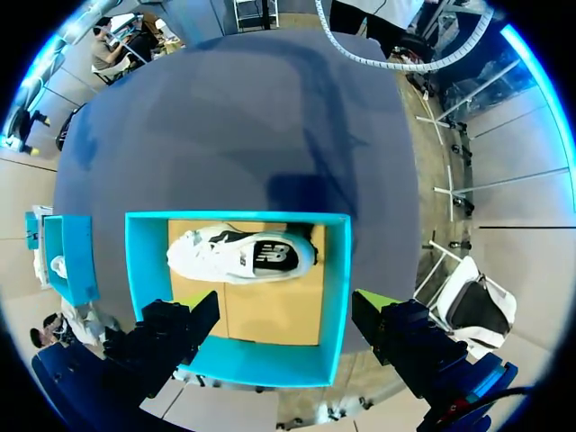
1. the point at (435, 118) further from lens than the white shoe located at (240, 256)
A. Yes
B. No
A
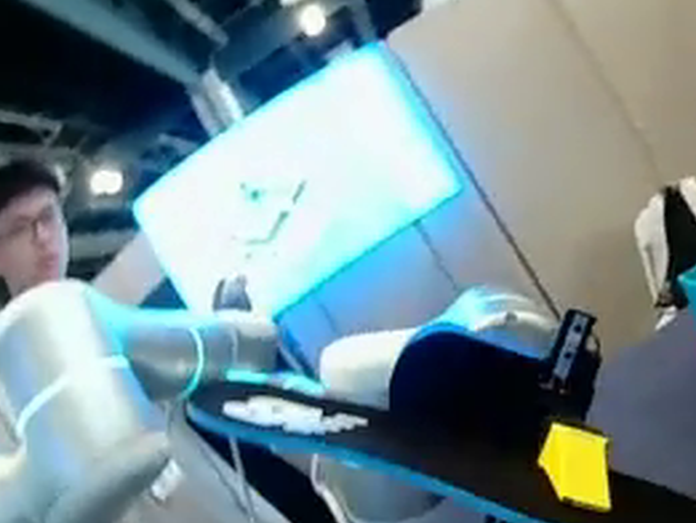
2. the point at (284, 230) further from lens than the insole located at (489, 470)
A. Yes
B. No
A
